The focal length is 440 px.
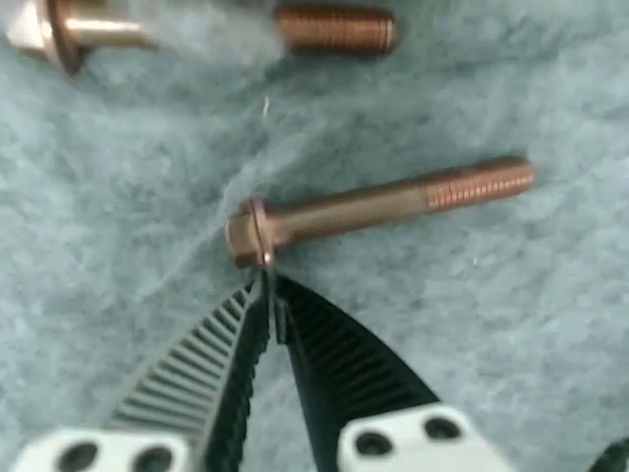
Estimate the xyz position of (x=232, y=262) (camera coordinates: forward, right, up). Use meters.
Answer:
(0.119, -0.022, -0.006)

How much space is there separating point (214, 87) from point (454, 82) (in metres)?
0.057

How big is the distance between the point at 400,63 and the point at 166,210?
0.068 m

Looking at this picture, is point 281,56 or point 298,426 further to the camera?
point 298,426

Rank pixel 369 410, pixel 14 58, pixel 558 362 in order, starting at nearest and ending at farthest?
pixel 369 410 < pixel 14 58 < pixel 558 362

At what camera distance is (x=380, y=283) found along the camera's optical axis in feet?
0.401

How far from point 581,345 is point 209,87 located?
4.97 inches

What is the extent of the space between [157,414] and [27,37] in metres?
0.084

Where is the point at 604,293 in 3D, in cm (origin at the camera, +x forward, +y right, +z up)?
(12.7, 8.3, -1.6)

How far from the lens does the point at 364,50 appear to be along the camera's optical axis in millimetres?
102

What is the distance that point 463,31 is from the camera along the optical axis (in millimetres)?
103

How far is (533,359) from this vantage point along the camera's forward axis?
5.19 inches

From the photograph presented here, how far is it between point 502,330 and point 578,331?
0.074ft

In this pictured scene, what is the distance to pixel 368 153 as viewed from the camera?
0.111 meters

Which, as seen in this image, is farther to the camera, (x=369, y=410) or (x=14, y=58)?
(x=14, y=58)

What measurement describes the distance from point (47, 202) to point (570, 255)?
0.138 metres

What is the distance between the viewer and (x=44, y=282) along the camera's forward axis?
0.118 metres

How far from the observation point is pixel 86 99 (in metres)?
0.104

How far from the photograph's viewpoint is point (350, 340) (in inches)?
3.88

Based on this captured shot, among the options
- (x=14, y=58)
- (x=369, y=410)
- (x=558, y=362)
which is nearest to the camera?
(x=369, y=410)

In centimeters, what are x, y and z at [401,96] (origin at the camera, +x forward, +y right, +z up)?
(10.7, 2.1, 3.4)

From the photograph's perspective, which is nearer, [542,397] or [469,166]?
[469,166]

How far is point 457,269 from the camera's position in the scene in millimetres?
122
